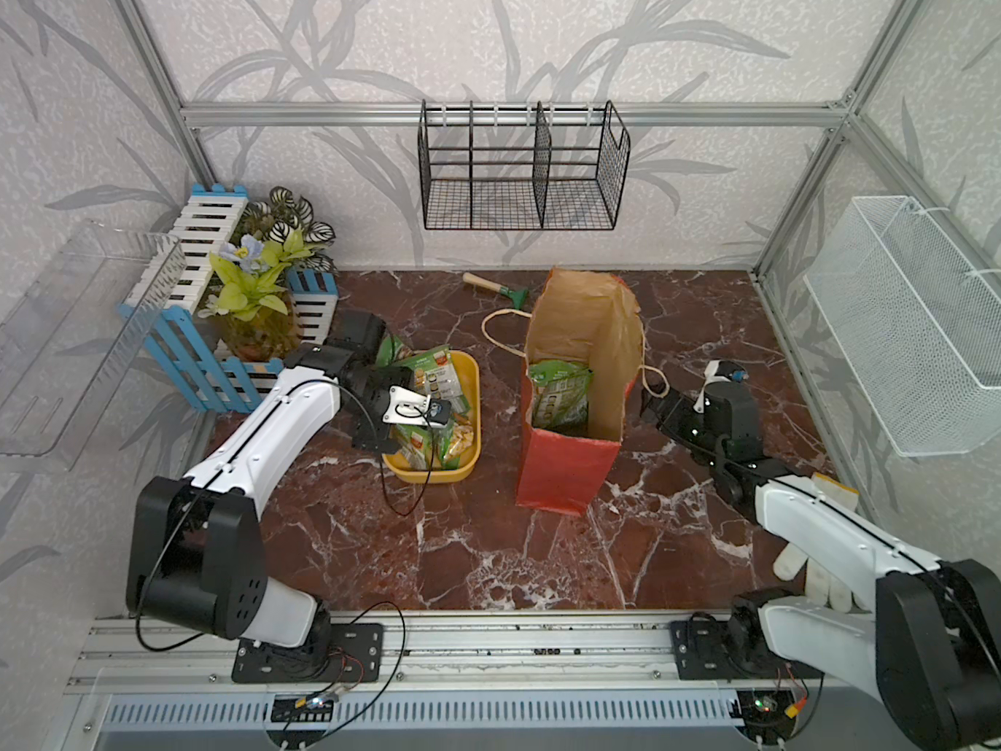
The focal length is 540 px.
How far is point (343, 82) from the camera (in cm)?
94.0
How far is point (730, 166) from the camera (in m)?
1.08
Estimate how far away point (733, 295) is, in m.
1.19
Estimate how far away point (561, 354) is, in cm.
106.1
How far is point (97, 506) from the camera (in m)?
0.79
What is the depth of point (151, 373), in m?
0.91
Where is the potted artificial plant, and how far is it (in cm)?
(255, 298), 85.1 cm
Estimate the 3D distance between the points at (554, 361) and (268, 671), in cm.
66.2
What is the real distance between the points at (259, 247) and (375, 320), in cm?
28.0
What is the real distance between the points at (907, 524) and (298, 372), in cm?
96.8
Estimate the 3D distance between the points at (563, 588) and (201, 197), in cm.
89.9
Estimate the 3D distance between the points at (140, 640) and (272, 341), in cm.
67.9
